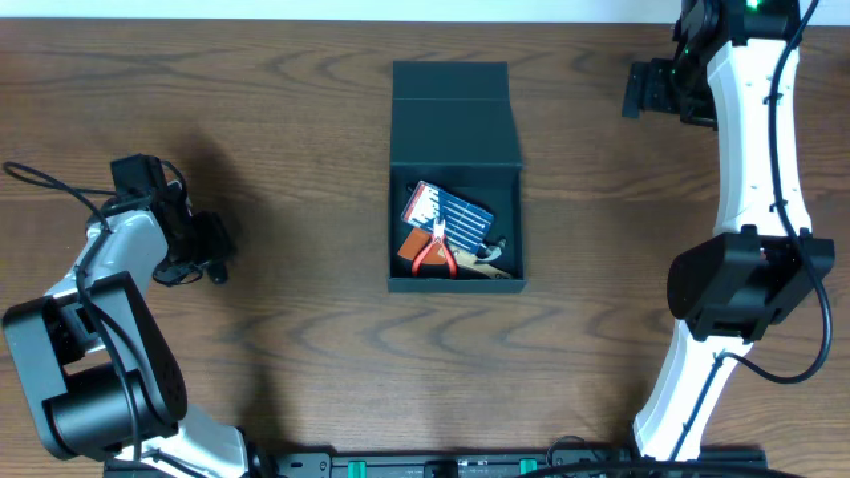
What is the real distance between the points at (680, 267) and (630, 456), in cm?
26.3
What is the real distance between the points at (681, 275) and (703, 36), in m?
0.22
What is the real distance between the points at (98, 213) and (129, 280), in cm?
22.6
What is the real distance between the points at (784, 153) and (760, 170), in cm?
2.6
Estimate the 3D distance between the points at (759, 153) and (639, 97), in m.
0.26
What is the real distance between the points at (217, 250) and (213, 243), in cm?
1.1
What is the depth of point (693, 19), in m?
0.57
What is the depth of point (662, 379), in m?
0.66
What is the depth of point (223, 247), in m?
0.83
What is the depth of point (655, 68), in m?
0.73
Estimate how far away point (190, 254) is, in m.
0.79
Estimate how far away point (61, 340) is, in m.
0.49
